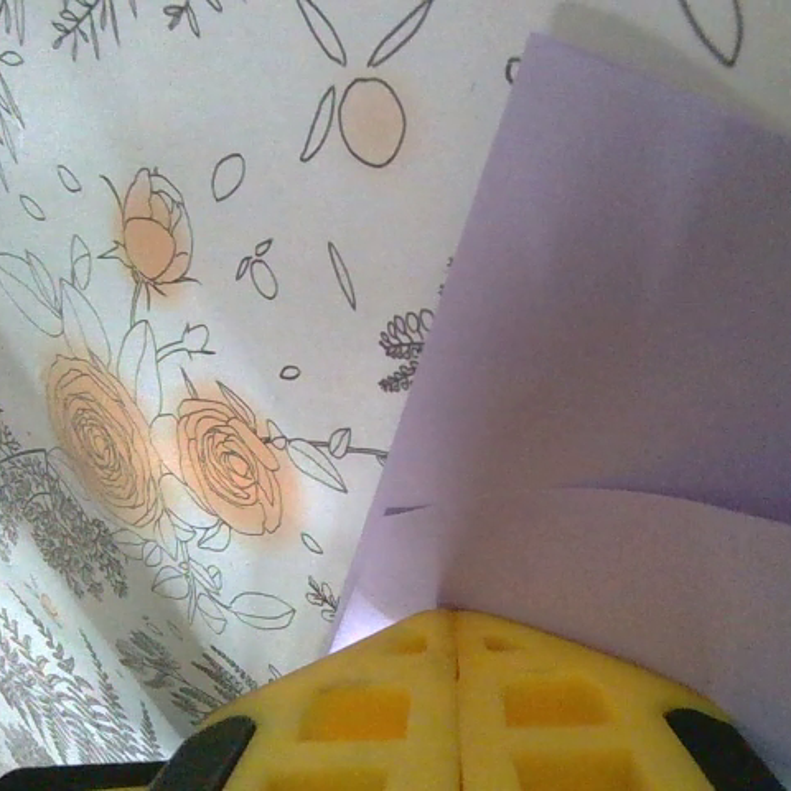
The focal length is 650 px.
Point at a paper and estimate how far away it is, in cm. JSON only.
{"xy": [694, 308], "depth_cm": 5.8}
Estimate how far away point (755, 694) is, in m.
0.067
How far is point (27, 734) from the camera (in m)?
0.270
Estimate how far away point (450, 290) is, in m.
0.072
